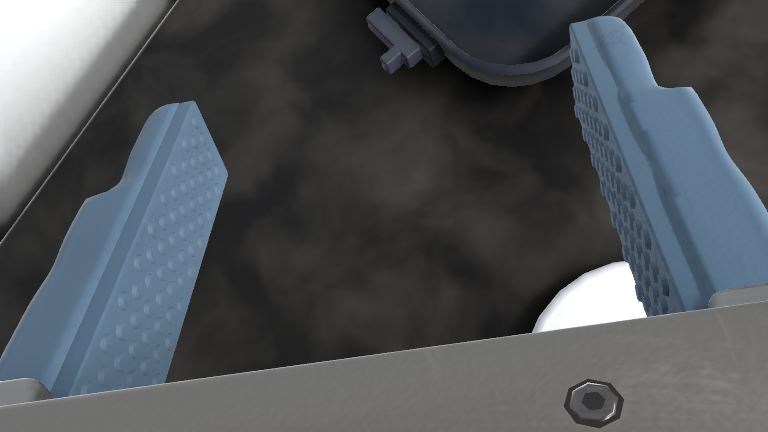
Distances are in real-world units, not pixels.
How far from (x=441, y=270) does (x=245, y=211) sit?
93 mm

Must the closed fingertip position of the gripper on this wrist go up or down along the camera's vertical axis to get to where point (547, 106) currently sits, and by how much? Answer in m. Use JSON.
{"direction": "up", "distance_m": 0.024}

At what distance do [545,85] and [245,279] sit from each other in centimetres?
15.6

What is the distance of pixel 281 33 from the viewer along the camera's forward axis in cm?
35.2

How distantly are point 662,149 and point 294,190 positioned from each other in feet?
0.781

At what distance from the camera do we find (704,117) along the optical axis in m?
0.108

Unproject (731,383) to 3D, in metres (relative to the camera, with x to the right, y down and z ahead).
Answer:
(0.028, 0.014, 0.060)

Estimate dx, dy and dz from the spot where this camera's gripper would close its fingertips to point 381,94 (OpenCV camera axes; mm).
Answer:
(-1, -32, 181)

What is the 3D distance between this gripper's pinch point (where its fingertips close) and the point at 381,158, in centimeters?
17.3

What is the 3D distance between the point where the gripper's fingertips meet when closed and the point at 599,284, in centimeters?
16.1

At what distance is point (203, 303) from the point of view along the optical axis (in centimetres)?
32.2

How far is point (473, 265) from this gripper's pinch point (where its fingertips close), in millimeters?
163

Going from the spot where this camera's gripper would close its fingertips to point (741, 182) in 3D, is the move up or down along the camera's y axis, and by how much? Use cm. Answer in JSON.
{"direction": "down", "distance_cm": 1.9}

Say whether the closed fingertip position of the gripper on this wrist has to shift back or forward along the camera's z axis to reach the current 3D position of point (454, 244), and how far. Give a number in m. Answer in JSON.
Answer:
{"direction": "forward", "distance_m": 0.156}

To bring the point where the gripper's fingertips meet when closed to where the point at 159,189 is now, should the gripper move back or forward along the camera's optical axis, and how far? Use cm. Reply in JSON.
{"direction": "back", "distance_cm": 2.3}

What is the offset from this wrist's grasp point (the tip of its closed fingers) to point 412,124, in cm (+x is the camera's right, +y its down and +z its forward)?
(1.2, -1.7, 17.4)

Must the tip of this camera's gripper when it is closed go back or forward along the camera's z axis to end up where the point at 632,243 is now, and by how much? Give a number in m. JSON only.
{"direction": "back", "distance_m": 0.046}

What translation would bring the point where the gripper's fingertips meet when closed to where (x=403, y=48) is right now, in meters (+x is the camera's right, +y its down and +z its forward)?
(0.008, -0.047, 0.156)

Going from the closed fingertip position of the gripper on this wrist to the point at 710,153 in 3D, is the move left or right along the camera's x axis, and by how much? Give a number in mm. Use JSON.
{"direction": "right", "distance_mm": 45}

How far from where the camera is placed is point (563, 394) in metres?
0.063
